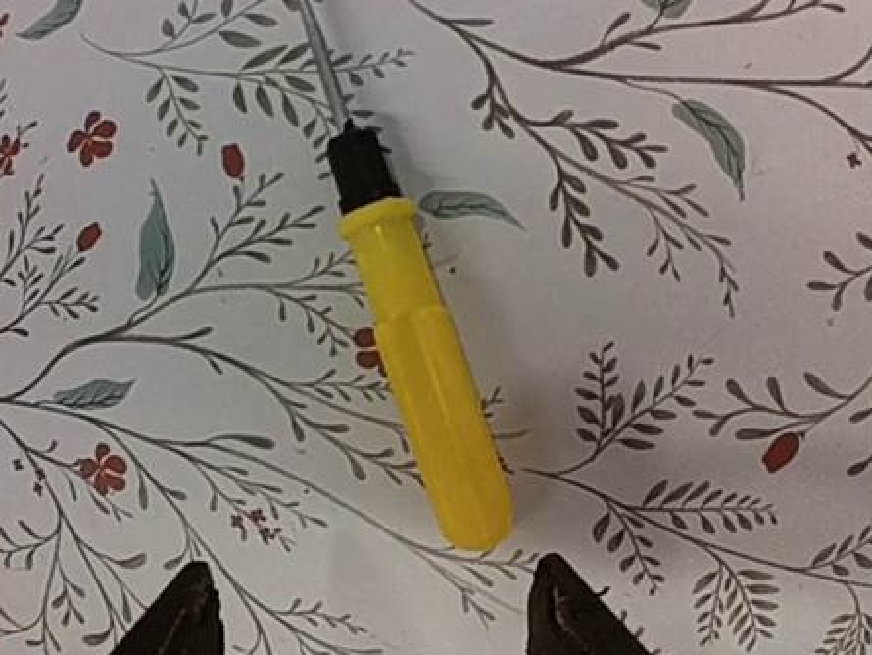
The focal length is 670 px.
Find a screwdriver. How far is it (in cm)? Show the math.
Position in the image: (420, 344)
Endpoints: (360, 270), (423, 249)
Size in pixels = sqrt((423 - 360)**2 + (270 - 249)**2) = 66 px
Physical size ~ 1.5 cm
Depth = focal length * physical size / size in pixels = 670 * 1.5 / 66 = 15.2 cm
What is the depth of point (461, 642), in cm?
14.6
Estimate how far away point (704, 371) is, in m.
0.14
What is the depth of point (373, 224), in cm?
14.5
